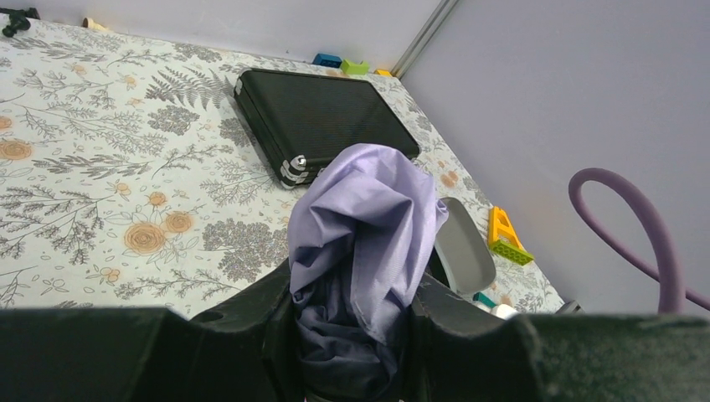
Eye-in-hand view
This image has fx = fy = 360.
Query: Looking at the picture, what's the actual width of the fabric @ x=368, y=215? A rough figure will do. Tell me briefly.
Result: Looks like 3 cm.
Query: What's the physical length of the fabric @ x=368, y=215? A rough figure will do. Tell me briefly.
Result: Around 6 cm long.
